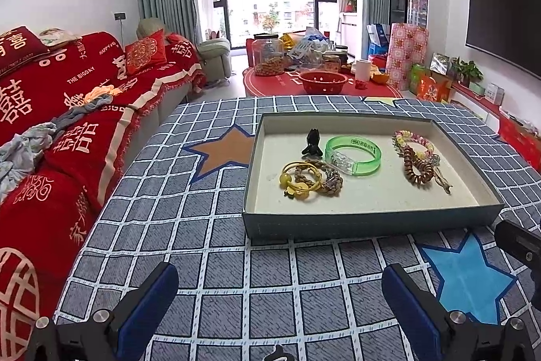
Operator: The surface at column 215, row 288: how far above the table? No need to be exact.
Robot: 0cm
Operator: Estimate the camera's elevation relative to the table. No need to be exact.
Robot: 18cm
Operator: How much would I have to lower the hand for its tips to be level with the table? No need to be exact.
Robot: 7cm
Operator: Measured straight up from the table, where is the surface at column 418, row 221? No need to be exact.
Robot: 2cm
